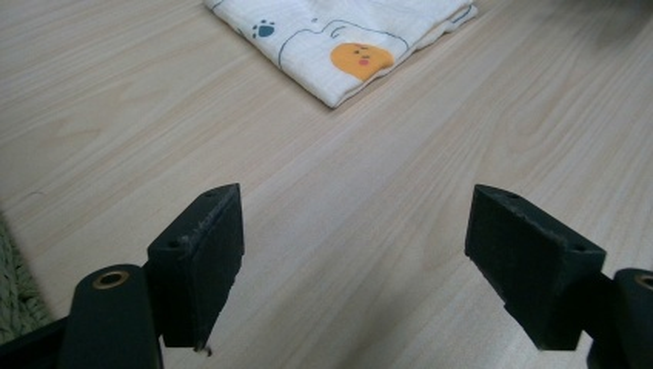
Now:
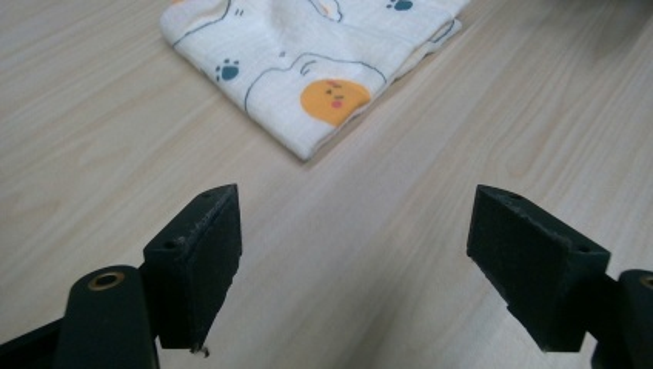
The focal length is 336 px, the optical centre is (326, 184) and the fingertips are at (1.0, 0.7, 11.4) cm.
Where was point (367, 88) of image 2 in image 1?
[391, 53]
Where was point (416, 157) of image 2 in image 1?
[434, 113]
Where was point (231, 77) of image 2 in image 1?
[267, 35]
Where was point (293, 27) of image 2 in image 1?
out of view
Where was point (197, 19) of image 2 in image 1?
out of view
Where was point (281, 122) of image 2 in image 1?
[312, 72]
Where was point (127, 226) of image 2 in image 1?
[162, 153]
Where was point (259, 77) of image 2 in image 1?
[293, 35]
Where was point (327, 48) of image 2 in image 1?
[356, 17]
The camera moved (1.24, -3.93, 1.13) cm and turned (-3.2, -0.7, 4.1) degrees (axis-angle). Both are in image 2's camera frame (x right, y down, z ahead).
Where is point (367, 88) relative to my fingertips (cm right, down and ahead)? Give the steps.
In image 1: (391, 53)
Lens distortion: small
With the camera's turn undone = (391, 53) rotated by (3.2, 0.7, -4.1) degrees = (386, 26)
Disparity in y = 26 - 88 = -62 px
Pixels from centre = 26 - 184 = -158 px
Depth = (focal length * move down - pixels from centre * move ahead) / disparity = (336 * (-3.93) - (-158) * 1.13) / (-62) = (-1320.48 - (-178.54)) / (-62) = -1141.94 / (-62) = 18.4 cm
Right of the camera = (x - centre x) * depth / focal length = (367 - 326) * 18.4 / 336 = 2.2 cm
Down from the camera = (y - centre y) * depth / focal length = (88 - 184) * 18.4 / 336 = -5.3 cm
From the fingertips = (right, down, depth) - fingertips = (2.2, -5.3, 18.4) - (1.0, 0.7, 11.4) = (1.2, -6.0, 7.0) cm
Between the fingers? no
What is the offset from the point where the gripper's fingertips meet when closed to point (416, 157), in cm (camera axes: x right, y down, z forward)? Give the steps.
In image 1: (434, 113)
Lens distortion: small
With the camera's turn undone = (434, 113) rotated by (3.2, 0.7, -4.1) degrees = (434, 85)
Disparity in y = 85 - 157 = -72 px
Pixels from centre = 85 - 184 = -99 px
Depth = (focal length * move down - pixels from centre * move ahead) / disparity = (336 * (-3.93) - (-99) * 1.13) / (-72) = (-1320.48 - (-111.87)) / (-72) = -1208.61 / (-72) = 16.8 cm
Right of the camera = (x - centre x) * depth / focal length = (416 - 326) * 16.8 / 336 = 4.5 cm
Down from the camera = (y - centre y) * depth / focal length = (157 - 184) * 16.8 / 336 = -1.4 cm
From the fingertips = (right, down, depth) - fingertips = (4.5, -1.4, 16.8) - (1.0, 0.7, 11.4) = (3.5, -2.1, 5.4) cm
Between the fingers? no
